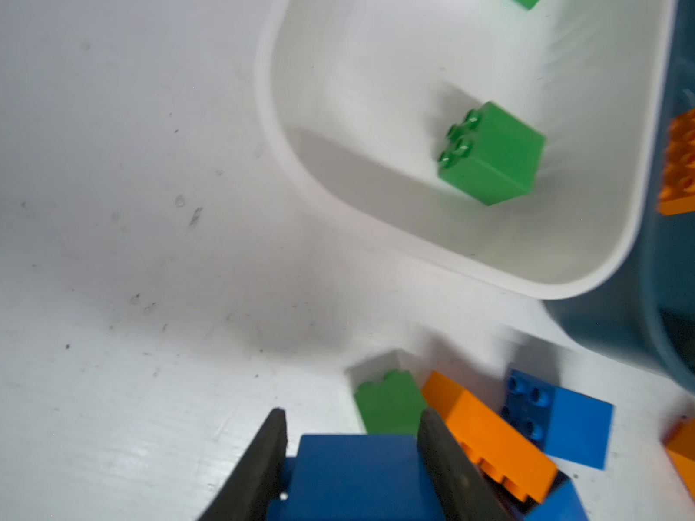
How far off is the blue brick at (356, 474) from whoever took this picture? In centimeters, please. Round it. I'd estimate 8 centimeters.
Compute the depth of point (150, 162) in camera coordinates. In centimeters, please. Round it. Close to 15 centimeters.
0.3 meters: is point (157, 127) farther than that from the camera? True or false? False
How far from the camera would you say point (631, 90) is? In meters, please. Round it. That's 0.14 meters.
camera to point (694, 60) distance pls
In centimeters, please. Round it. The camera is 21 centimeters from point (694, 60).
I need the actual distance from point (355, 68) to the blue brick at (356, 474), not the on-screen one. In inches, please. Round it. About 7 inches, straight-line.
